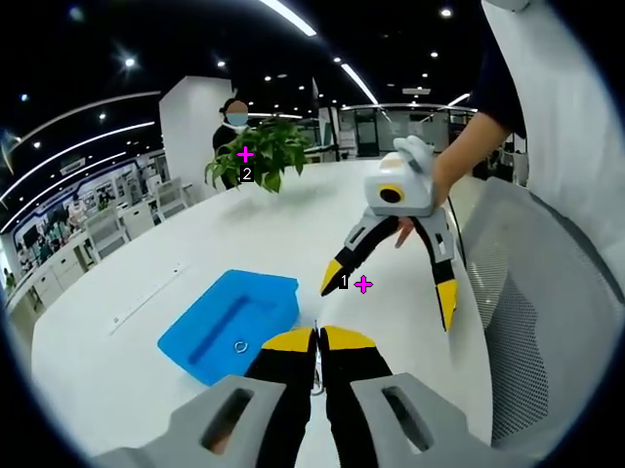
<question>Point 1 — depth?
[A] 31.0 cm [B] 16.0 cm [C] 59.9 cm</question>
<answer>[A]</answer>
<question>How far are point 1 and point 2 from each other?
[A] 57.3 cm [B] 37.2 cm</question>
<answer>[A]</answer>
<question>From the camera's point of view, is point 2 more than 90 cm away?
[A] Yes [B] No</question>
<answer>[B]</answer>
